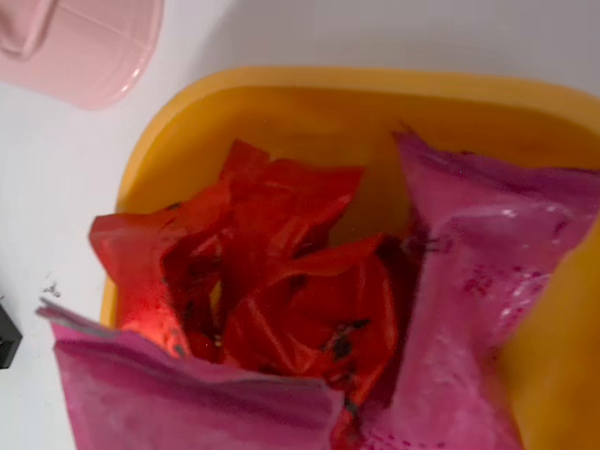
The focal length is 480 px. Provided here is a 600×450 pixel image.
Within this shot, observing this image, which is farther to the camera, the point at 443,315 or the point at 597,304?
the point at 597,304

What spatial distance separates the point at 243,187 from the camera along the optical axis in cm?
17.6

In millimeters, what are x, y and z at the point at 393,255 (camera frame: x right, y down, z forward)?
(26, 10, 157)

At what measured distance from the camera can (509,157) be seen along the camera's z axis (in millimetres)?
148

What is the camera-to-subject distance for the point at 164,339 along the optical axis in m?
0.129

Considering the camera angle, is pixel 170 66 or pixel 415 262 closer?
pixel 415 262

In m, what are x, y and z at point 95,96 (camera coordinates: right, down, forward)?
(-0.106, -0.063, 0.241)

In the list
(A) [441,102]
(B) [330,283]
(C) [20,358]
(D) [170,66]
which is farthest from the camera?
(C) [20,358]

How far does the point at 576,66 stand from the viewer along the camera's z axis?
18.2 centimetres

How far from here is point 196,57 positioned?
0.764ft

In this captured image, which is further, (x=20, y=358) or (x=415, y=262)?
(x=20, y=358)

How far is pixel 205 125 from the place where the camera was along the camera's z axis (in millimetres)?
168

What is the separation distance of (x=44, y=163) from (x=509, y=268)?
0.818 feet

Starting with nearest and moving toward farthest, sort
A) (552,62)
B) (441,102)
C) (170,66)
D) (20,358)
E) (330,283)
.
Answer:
(441,102) → (330,283) → (552,62) → (170,66) → (20,358)

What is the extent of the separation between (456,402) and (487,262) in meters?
0.036

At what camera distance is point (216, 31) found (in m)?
0.229

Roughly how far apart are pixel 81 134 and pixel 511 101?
0.718ft

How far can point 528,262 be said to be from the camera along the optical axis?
14.1cm

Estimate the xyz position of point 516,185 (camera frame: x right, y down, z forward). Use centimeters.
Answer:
(5.1, -0.7, 13.8)

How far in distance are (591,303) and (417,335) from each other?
0.065 m

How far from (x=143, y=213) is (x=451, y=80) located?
104mm

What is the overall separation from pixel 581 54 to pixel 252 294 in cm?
12.3

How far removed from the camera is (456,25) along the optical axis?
19.4 centimetres
